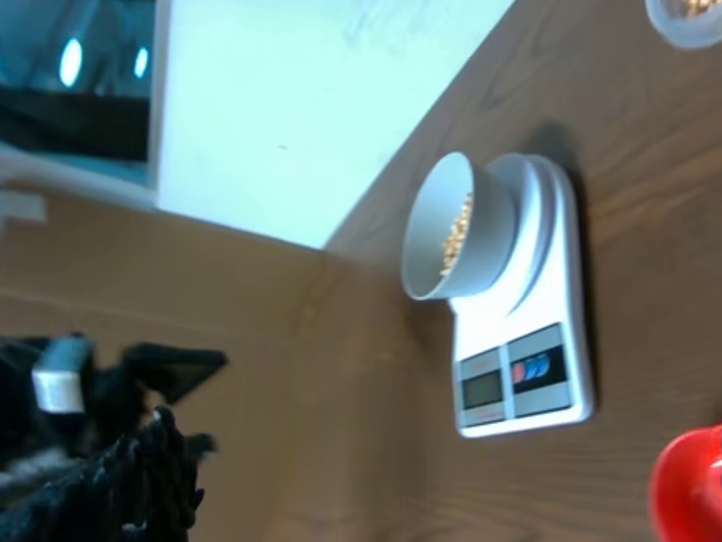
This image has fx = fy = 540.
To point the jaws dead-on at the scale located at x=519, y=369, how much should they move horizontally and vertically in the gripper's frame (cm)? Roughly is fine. It's 6 cm to the right and 17 cm down.
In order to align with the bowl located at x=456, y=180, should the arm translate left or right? Looks like right.
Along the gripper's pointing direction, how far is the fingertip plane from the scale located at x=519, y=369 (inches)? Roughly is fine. 10 in from the fingertips.
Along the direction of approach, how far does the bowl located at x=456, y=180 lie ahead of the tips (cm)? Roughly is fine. Approx. 37 cm.
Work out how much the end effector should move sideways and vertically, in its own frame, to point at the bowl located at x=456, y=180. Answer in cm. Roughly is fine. Aligning the claw with the bowl located at x=456, y=180 in the end effector's frame takes 1 cm to the right and 7 cm down.
